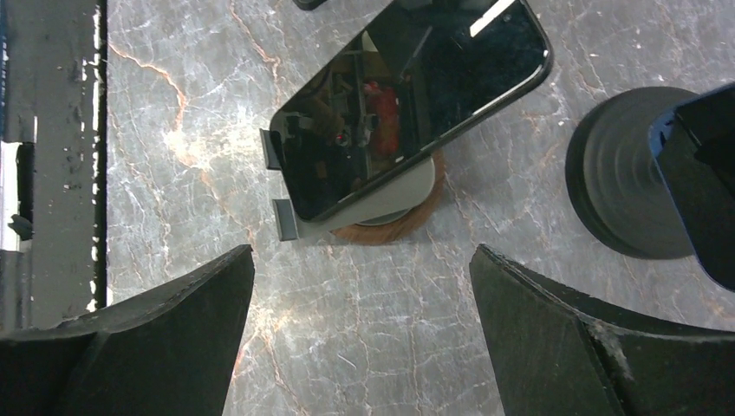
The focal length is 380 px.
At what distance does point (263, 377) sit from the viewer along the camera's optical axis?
0.761ft

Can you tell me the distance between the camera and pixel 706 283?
0.243 m

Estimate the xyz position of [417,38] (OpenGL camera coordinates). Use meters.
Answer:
(0.022, 0.074, -0.162)

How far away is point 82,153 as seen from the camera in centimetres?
24.0

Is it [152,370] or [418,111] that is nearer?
[152,370]

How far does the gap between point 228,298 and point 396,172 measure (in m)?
0.092

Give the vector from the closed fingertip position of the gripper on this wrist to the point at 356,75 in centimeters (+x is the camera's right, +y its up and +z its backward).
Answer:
(-0.3, 8.2, -3.3)

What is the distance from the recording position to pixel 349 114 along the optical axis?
0.609 ft

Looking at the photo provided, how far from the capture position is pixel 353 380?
233 mm

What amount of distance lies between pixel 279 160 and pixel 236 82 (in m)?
0.070

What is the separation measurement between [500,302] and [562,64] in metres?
0.206

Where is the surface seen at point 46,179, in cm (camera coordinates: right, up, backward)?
(-20.5, 1.9, -23.8)

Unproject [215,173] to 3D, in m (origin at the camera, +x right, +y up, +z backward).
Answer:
(-0.097, 0.023, -0.241)

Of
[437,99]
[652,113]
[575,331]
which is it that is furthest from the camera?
[652,113]

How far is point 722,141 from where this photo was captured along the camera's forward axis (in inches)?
4.65

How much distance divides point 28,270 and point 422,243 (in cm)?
24.9

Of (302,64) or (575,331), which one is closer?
(575,331)

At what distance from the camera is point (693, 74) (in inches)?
9.97

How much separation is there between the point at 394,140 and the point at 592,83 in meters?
0.170

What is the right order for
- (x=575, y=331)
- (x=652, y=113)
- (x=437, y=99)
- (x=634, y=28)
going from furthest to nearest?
(x=634, y=28) → (x=652, y=113) → (x=437, y=99) → (x=575, y=331)

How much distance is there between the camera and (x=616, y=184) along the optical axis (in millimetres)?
229

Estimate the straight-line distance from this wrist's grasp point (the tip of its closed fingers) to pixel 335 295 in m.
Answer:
0.097

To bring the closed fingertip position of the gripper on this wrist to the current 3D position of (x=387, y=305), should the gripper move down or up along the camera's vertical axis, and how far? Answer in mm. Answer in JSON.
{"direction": "down", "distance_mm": 44}

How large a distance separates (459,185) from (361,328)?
0.362 ft

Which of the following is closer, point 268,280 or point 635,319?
point 635,319

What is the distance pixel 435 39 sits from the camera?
15.7 centimetres

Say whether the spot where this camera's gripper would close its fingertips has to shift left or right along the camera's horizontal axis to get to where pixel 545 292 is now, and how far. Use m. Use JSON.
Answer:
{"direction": "right", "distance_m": 0.047}
